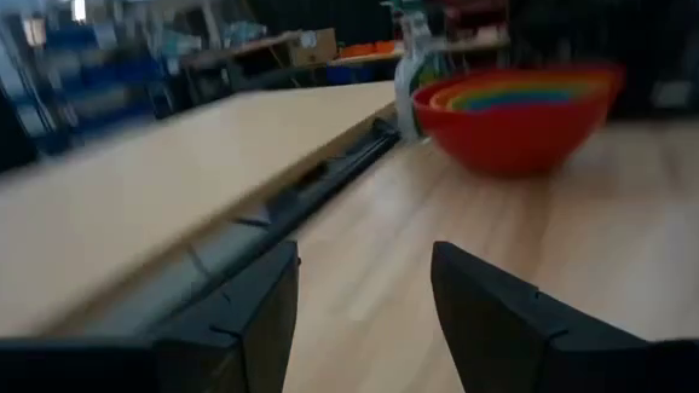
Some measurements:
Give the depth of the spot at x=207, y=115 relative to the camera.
1178 mm from the camera.
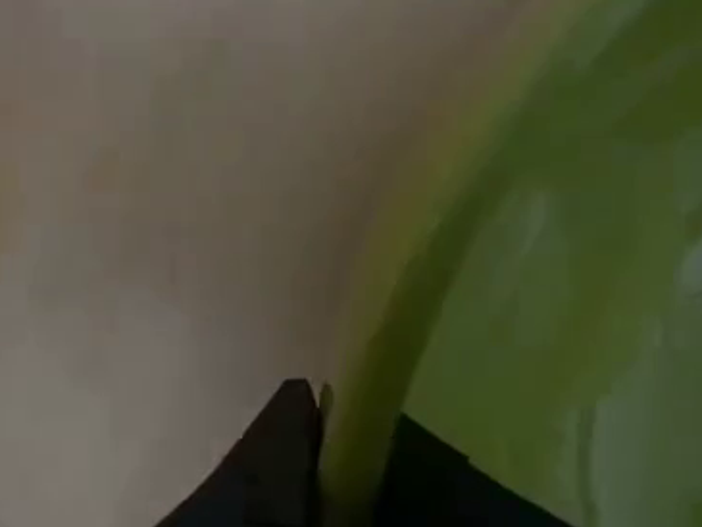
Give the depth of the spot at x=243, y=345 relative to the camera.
157 mm from the camera.
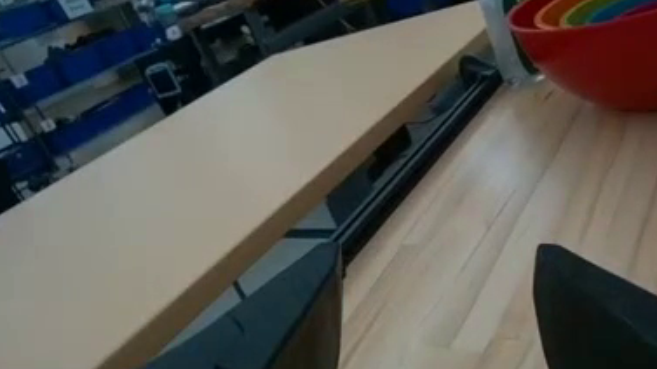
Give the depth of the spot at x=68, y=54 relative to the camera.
4837 mm from the camera.
